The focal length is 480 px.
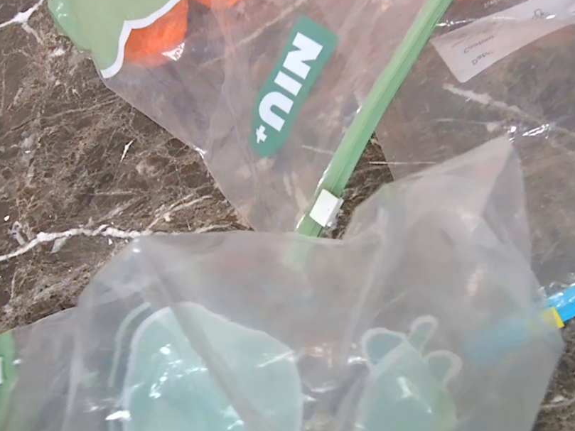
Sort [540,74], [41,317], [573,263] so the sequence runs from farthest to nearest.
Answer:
[41,317], [540,74], [573,263]

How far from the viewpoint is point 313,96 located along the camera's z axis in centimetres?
22.6

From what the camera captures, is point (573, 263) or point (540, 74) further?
point (540, 74)

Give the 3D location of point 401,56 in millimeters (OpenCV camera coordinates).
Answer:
(51, -66, 210)

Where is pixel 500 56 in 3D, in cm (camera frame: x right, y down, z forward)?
(13.1, -9.0, 28.6)

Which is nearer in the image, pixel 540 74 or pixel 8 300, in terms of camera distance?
pixel 540 74

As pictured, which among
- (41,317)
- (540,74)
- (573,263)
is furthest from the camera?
(41,317)

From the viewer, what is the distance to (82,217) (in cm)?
34.5

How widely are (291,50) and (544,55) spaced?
0.159 m

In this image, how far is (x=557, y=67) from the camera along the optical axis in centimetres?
27.4

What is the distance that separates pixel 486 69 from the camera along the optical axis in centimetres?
28.6

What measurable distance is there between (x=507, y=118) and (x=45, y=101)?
0.349 m

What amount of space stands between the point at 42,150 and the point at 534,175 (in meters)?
0.348

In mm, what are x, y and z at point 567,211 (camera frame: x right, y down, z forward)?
(151, -2, 247)

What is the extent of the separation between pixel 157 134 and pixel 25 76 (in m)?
0.152

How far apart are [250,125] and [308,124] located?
69mm

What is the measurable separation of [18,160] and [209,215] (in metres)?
0.176

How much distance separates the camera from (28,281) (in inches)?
13.30

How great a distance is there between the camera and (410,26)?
8.35 inches

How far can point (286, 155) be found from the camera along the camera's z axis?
237mm

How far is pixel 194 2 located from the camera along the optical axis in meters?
0.300

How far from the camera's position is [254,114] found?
0.277 meters

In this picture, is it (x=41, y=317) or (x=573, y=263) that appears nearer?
(x=573, y=263)
